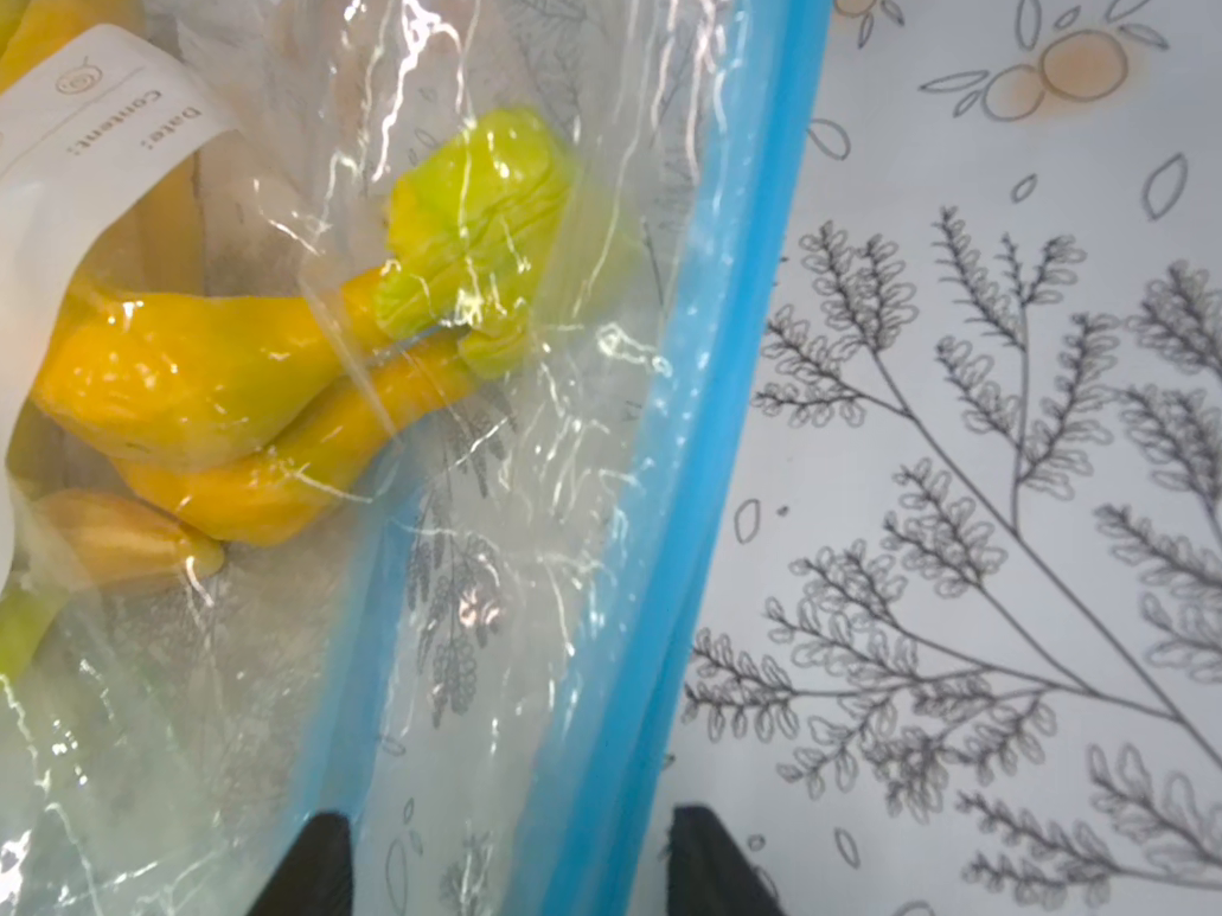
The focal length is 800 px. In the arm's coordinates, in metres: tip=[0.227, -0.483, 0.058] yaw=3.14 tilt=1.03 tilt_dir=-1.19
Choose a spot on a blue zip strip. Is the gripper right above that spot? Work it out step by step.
Blue zip strip: pixel (561, 910)
Going straight down, the gripper lands at: (637, 835)
Offset right in the image ≈ -0.014 m
Offset up in the image ≈ -0.010 m
Image right, in the arm's axes = (cos(yaw), sin(yaw)) = (cos(3.14), sin(3.14)) = (-1.000, 0.002)
Image up, in the arm's axes = (-sin(yaw), cos(yaw)) = (-0.002, -1.000)
Move = offset right · image right + offset up · image up = -0.014 · (-1.000, 0.002) + (-0.010) · (-0.002, -1.000) = (0.014, 0.010) m
Target = tip + move = (0.227, -0.483) + (0.014, 0.010) = (0.241, -0.473) m
Length of the move = √(0.014² + 0.010²) = 0.017 m
Lined up (within 0.02 m)? 0.017 < 0.02, so yes
